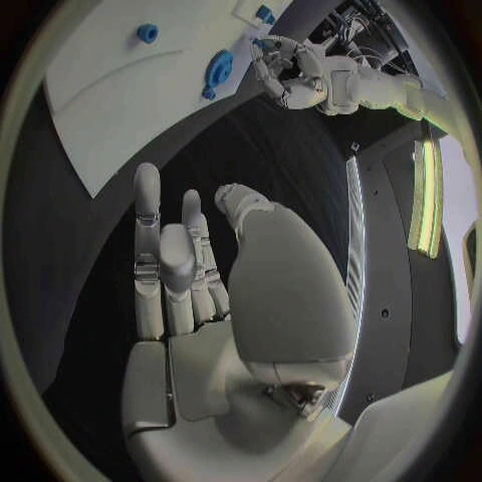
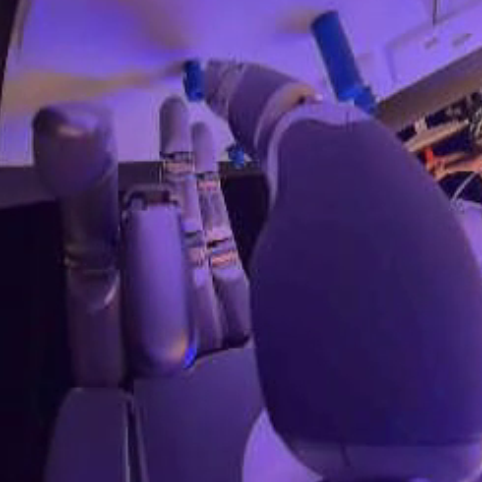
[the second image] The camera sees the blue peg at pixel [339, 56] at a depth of 10.4cm.
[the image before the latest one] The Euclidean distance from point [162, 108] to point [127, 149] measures 6.4cm.
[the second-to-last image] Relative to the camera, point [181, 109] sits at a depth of 17.1cm.
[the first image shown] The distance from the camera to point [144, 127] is 12.8cm.
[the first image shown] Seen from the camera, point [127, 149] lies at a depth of 12.5cm.
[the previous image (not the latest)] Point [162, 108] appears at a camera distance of 13.2cm.
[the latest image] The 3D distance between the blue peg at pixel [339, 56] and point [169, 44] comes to 7.7cm.
